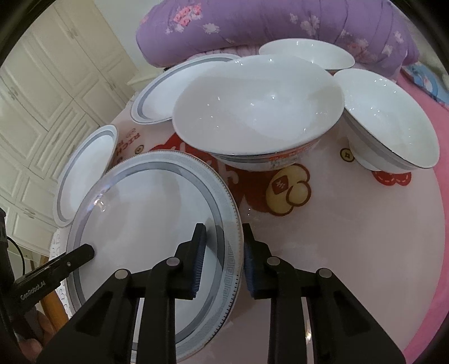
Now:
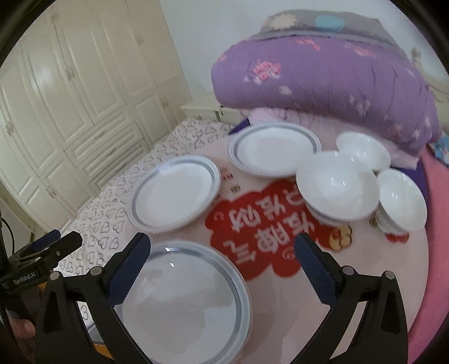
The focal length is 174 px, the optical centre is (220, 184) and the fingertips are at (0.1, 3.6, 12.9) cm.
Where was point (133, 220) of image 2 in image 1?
[56, 218]
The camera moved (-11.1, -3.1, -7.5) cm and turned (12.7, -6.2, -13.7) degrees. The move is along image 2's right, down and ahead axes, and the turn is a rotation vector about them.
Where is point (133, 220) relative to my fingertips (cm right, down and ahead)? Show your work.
In image 1: (56, 218)
Lens distortion: too large to triangulate
Estimated depth ≈ 29.6 cm
Right of the camera ≈ -16.7 cm
Down from the camera ≈ 6.8 cm
From the fingertips = (right, down, depth) - fingertips = (-16.7, 6.8, 29.6) - (0.1, 3.6, 12.9) = (-16.8, 3.2, 16.7) cm
Between the fingers? no
